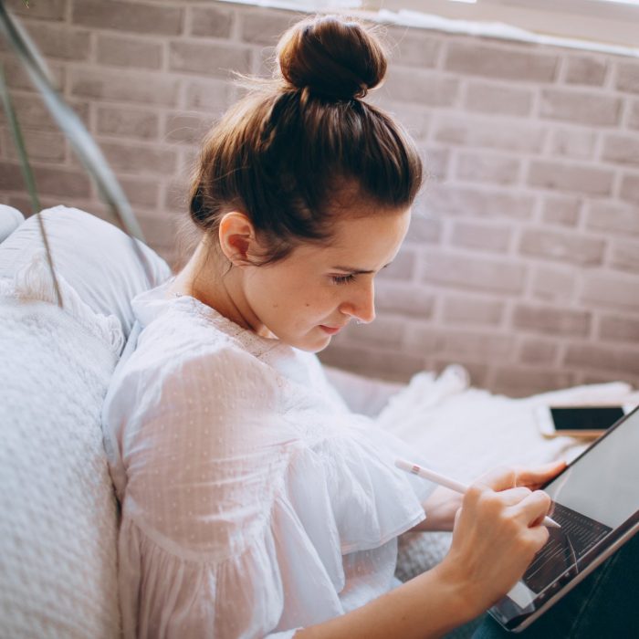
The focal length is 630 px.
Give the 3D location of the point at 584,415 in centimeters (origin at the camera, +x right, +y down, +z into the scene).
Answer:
(52, 19, 125)

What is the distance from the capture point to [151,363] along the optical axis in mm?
682

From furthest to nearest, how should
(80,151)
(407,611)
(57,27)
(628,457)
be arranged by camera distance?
(57,27)
(628,457)
(407,611)
(80,151)

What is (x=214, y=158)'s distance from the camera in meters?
0.82

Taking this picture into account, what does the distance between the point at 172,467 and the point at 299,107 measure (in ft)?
1.42

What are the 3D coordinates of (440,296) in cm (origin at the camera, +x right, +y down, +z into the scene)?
(34, -7, 178)

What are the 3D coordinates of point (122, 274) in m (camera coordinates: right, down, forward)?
(-0.30, -0.07, 0.98)

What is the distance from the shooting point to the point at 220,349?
27.6 inches

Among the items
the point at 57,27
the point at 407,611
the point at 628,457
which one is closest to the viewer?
the point at 407,611

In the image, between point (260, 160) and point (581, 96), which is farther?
point (581, 96)

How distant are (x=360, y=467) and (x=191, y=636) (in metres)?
0.29

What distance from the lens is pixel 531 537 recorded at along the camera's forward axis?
67 centimetres

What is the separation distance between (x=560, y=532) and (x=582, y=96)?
1238 millimetres

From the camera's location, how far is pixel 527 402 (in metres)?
1.38

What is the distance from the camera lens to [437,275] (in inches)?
69.1

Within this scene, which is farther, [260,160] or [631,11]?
[631,11]

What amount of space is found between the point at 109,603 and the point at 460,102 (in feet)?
4.63

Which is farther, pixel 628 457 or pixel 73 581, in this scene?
pixel 628 457

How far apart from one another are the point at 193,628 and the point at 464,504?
0.31m

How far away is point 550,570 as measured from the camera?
2.27ft

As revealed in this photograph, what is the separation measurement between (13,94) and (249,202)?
1094mm

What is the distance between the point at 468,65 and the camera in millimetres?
1585

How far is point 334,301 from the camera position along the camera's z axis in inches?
32.0
